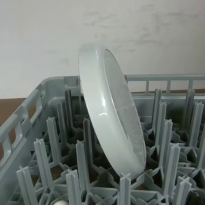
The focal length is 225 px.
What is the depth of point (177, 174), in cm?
31.0
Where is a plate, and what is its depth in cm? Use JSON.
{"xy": [110, 109], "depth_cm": 21.5}
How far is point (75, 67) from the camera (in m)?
0.592
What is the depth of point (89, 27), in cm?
54.4
